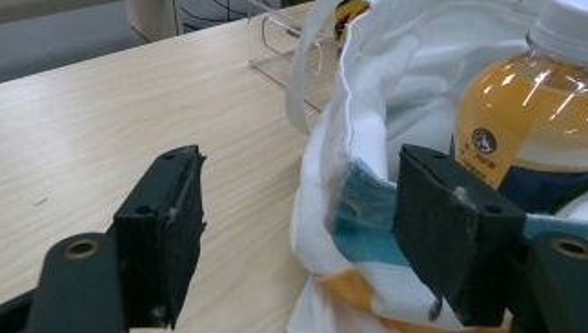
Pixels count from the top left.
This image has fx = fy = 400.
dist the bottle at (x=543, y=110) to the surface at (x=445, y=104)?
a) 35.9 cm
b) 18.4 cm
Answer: b) 18.4 cm
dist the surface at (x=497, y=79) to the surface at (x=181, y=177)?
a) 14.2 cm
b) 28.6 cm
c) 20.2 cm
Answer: a) 14.2 cm
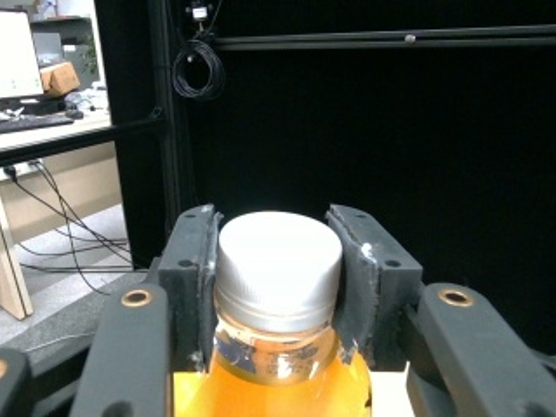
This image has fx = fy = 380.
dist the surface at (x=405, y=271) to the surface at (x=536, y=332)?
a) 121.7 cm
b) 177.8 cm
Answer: a) 121.7 cm
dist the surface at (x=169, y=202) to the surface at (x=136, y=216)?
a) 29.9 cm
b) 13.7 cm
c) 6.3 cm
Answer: b) 13.7 cm
